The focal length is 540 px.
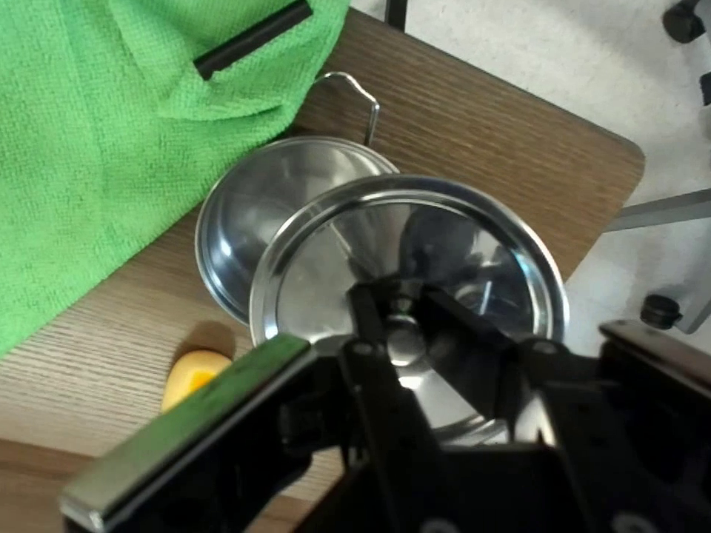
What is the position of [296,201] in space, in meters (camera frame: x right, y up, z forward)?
(-0.025, 0.027, 0.227)

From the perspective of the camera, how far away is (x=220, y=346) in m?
0.289

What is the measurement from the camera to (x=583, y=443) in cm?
8.7

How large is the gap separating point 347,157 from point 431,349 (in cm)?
9.0

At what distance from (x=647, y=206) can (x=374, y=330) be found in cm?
97.2

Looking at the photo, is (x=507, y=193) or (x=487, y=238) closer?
(x=487, y=238)

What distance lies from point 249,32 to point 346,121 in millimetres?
61

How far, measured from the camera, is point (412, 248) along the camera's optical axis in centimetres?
17.8

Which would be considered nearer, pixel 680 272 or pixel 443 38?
pixel 443 38

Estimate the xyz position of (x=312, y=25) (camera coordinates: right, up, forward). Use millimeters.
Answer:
(-16, 89, 200)

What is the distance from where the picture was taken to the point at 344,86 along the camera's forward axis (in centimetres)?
23.4

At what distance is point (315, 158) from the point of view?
0.222 metres

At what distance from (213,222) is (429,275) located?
0.094 metres

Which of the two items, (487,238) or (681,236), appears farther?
(681,236)

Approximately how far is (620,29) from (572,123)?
814mm

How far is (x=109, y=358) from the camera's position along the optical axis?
0.924 feet

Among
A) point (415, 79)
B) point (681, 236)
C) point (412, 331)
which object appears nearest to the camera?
point (412, 331)

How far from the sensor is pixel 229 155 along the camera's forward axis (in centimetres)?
23.2

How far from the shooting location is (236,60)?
199mm

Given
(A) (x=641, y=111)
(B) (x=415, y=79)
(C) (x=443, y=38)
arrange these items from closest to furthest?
(B) (x=415, y=79) < (C) (x=443, y=38) < (A) (x=641, y=111)

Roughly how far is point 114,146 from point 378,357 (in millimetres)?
166

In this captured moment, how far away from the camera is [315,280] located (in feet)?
0.601

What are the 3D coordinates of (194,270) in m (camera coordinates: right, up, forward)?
(-0.080, -0.002, 0.265)
